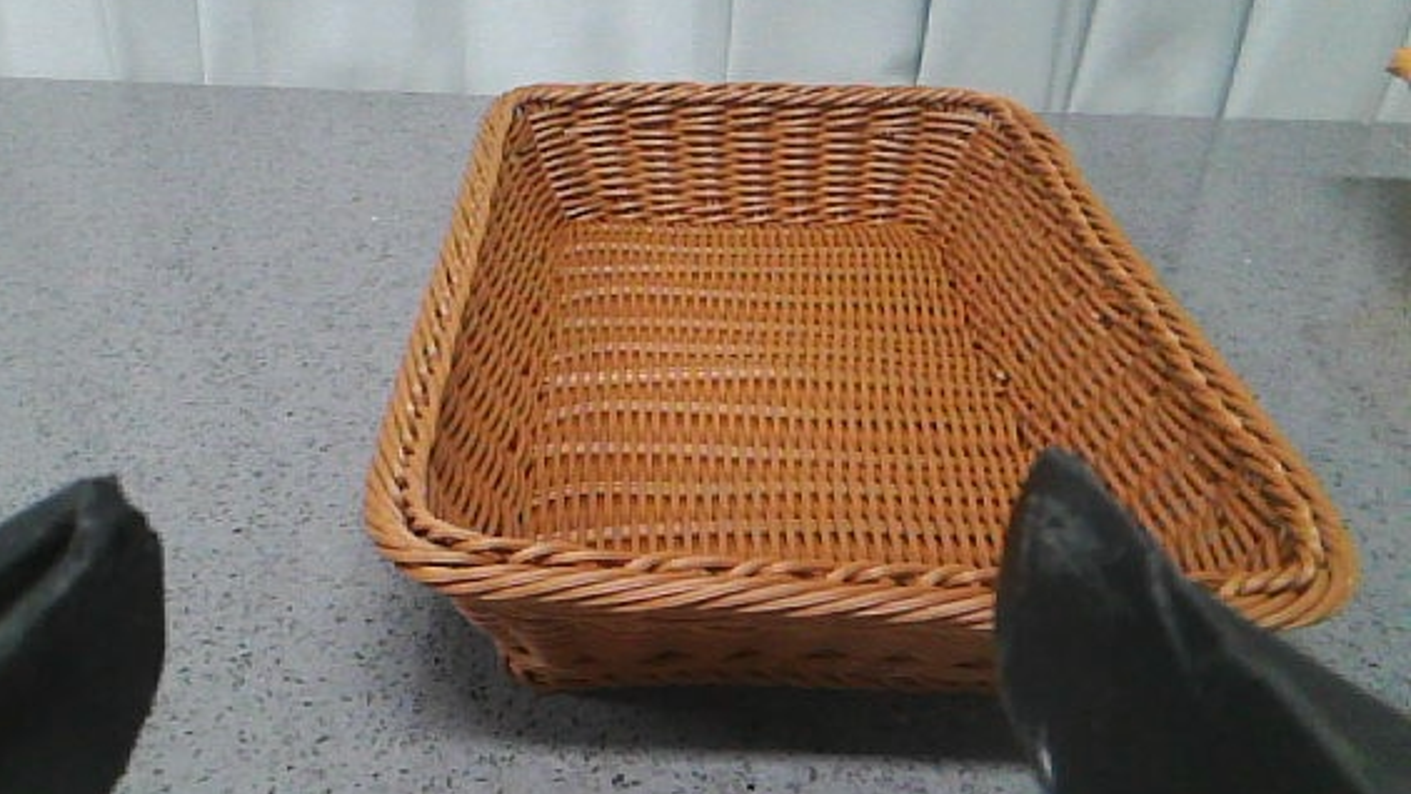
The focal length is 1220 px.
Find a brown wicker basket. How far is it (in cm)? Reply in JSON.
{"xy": [450, 330], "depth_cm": 37.2}
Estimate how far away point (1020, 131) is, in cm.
52.1
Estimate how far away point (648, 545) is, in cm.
37.3
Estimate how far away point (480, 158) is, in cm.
48.7
